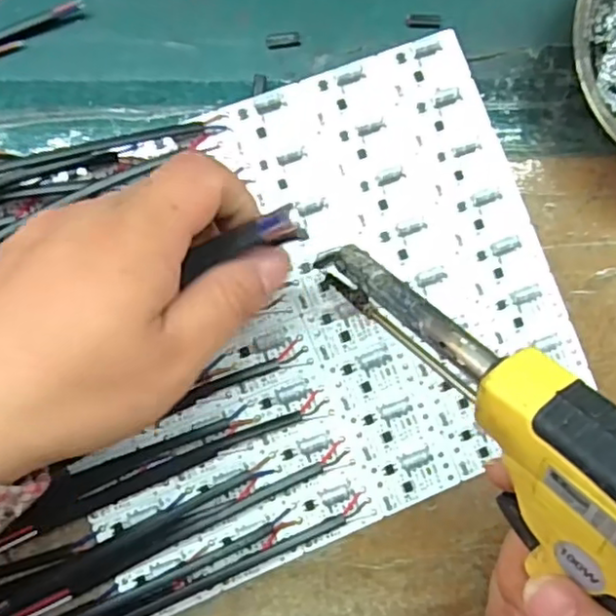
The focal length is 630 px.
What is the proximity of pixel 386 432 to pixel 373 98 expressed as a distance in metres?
0.16

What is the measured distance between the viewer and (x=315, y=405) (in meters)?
0.30

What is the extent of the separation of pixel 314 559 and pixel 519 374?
149 millimetres

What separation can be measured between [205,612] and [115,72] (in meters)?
0.25

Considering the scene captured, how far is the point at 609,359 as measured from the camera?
0.30m

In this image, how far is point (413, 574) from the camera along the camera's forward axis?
29.2 centimetres

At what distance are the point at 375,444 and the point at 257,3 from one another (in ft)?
0.71

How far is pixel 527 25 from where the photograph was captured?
0.31 metres

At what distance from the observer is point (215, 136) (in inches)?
11.95

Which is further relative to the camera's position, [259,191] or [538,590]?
[259,191]

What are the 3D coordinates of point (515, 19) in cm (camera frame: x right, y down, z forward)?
(10.5, -14.6, 31.4)

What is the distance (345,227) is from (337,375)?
0.07 m

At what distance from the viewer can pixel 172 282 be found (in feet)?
0.73

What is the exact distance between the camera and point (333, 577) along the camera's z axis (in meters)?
0.29

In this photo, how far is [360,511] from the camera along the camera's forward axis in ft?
0.96

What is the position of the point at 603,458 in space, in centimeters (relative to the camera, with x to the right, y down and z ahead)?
(8.7, 4.4, 17.5)

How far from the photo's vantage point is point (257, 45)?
0.31 meters

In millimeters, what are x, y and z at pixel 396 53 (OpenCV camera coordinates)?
(43, -122, 306)

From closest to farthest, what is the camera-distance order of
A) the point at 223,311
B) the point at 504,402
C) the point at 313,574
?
the point at 504,402, the point at 223,311, the point at 313,574

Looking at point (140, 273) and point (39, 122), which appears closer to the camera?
point (140, 273)

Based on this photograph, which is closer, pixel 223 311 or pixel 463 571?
pixel 223 311

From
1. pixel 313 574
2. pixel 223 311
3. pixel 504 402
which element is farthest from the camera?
pixel 313 574

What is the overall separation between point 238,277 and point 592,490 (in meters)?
0.14
